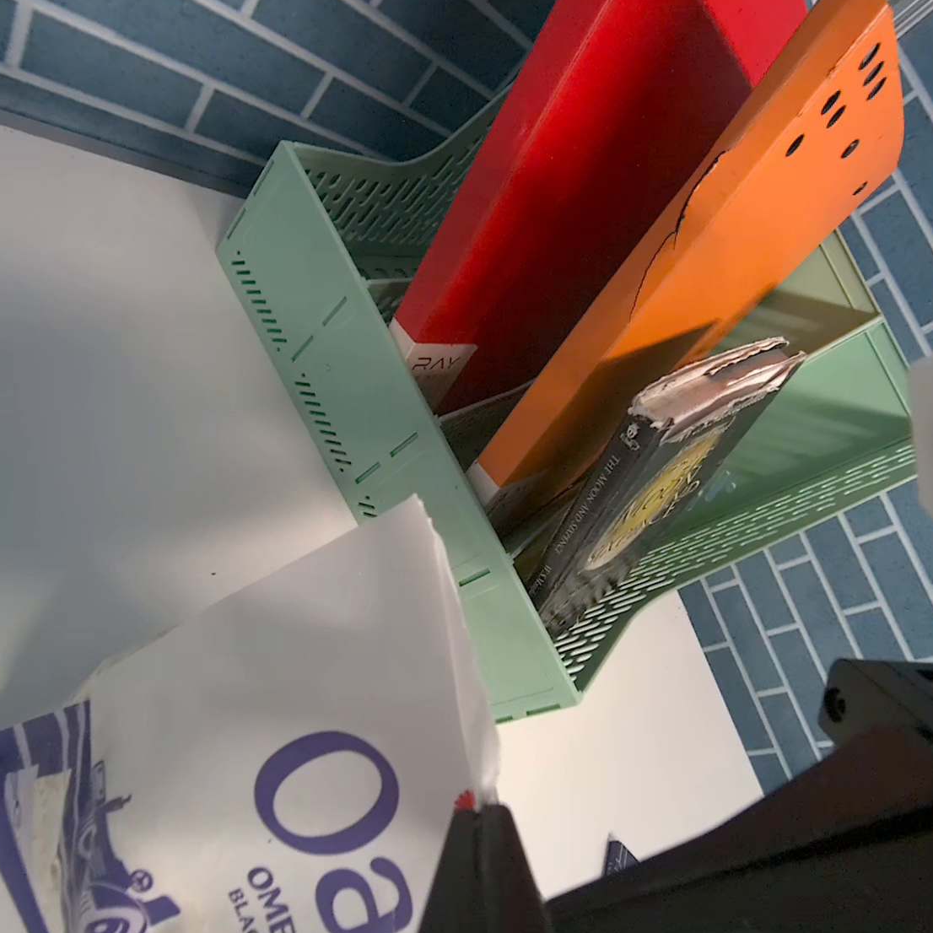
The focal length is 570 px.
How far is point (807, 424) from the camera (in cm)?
42.6
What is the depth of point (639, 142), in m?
0.277
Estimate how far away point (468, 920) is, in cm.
6.8
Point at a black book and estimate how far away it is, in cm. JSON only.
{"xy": [693, 412], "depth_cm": 24.4}
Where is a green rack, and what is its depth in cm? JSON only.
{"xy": [322, 248], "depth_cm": 30.5}
